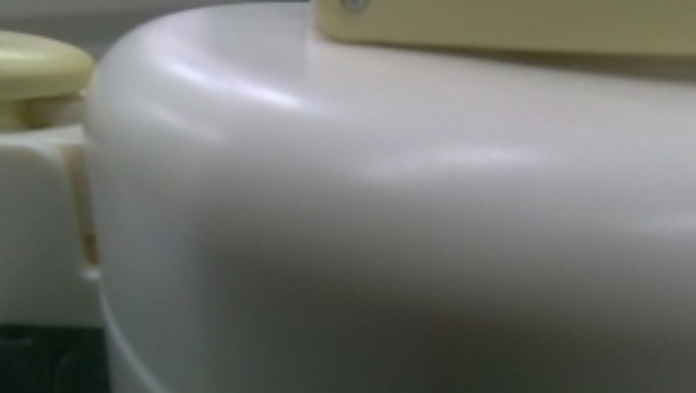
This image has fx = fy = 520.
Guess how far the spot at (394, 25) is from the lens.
2.7 inches
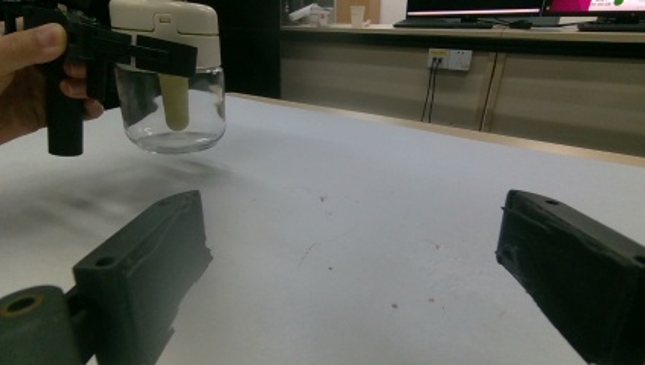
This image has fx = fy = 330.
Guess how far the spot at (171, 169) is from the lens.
13.6 inches
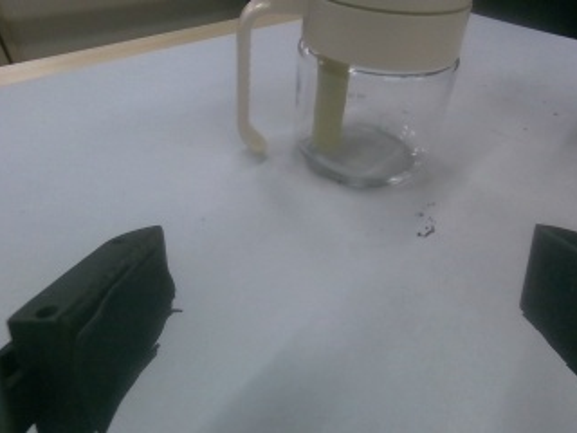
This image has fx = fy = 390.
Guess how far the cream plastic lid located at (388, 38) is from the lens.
6.8 inches
